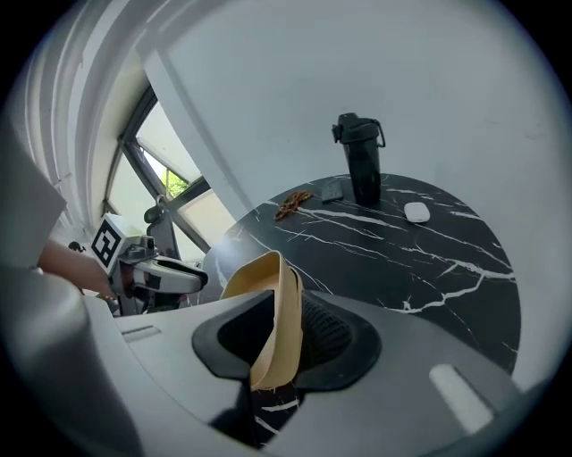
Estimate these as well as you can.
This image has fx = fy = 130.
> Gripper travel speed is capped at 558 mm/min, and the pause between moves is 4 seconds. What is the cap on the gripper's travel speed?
The gripper's travel speed is capped at 558 mm/min.
> Is the camera more than 600 millimetres away from the black bottle at (362, 170)?
no
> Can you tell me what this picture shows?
A gripper holds a tan, open container near a dark marble-patterned table with a black bottle, a small white object, a small dark flat item and a brown item on it, while another device with a black-and-white marker is off to the left.
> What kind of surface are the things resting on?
A black tabletop with white marble-like veins
